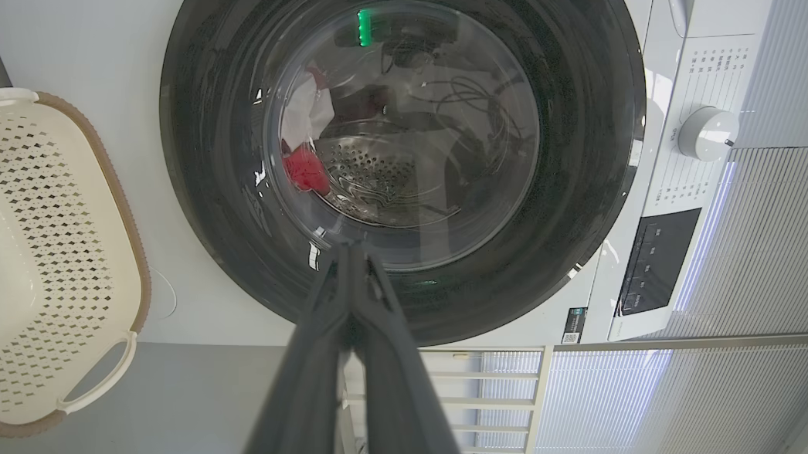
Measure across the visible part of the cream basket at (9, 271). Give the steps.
Actual size ~ 28.0 cm
Endpoints: (9, 88), (9, 437)
Apparent size = 437 - 88 = 349 px
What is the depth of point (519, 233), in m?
0.396
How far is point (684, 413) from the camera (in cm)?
172.0
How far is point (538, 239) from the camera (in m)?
0.390
